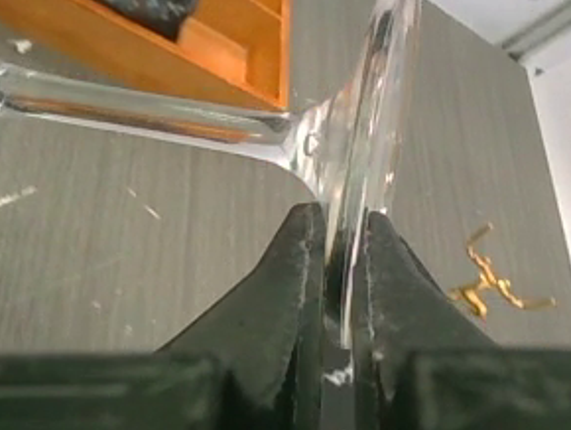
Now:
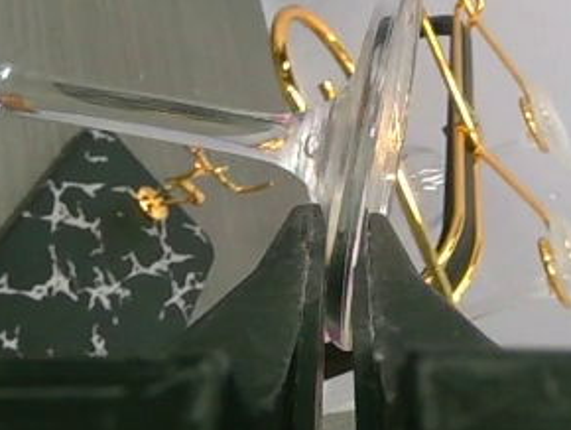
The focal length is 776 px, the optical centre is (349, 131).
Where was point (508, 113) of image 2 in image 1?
out of view
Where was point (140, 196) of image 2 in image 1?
hidden
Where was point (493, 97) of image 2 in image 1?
out of view
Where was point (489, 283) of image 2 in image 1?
out of view
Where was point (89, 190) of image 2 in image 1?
hidden
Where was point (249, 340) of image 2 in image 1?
on the gripper
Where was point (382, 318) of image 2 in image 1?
on the gripper
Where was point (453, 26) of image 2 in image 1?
out of view
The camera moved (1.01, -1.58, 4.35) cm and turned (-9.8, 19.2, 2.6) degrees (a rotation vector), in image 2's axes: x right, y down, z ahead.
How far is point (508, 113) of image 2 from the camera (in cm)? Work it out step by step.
In image 1: out of view, so can't triangulate
Estimated depth ≈ 74.5 cm
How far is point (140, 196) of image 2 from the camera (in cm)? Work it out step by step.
In image 1: hidden, so can't triangulate
Estimated depth ≈ 55.0 cm
